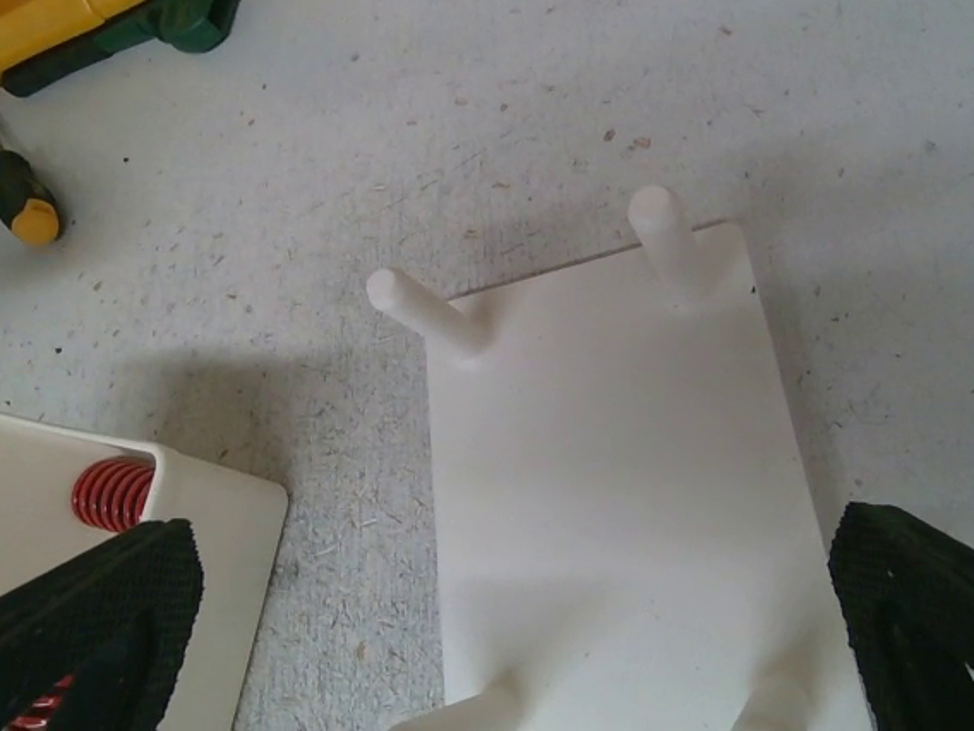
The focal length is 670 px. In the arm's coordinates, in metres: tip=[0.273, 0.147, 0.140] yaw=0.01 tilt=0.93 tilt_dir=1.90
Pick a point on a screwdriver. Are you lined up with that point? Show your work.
Screwdriver: at (26, 206)
Going straight down, the gripper lands at: (662, 571)
Offset right in the image ≈ -0.348 m
Offset up in the image ≈ 0.202 m
Image right, in the arm's axes = (cos(yaw), sin(yaw)) = (cos(0.01), sin(0.01)) = (1.000, 0.010)
Image up, in the arm's axes = (-sin(yaw), cos(yaw)) = (-0.010, 1.000)
Move = offset right · image right + offset up · image up = -0.348 · (1.000, 0.010) + 0.202 · (-0.010, 1.000) = (-0.350, 0.199) m
New position = tip + move = (0.273, 0.147) + (-0.350, 0.199) = (-0.077, 0.346) m
Length of the move = √((-0.350)² + 0.199²) = 0.403 m
Lined up (within 0.02 m)? 0.403 ≥ 0.02, so no
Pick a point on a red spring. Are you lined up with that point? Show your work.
Red spring: at (114, 486)
Going straight down, the gripper lands at: (662, 571)
Offset right in the image ≈ -0.219 m
Offset up in the image ≈ 0.034 m
Image right, in the arm's axes = (cos(yaw), sin(yaw)) = (cos(0.01), sin(0.01)) = (1.000, 0.010)
Image up, in the arm's axes = (-sin(yaw), cos(yaw)) = (-0.010, 1.000)
Move = offset right · image right + offset up · image up = -0.219 · (1.000, 0.010) + 0.034 · (-0.010, 1.000) = (-0.219, 0.032) m
New position = tip + move = (0.273, 0.147) + (-0.219, 0.032) = (0.054, 0.179) m
Length of the move = √((-0.219)² + 0.032²) = 0.221 m
Lined up (within 0.02 m)? 0.221 ≥ 0.02, so no
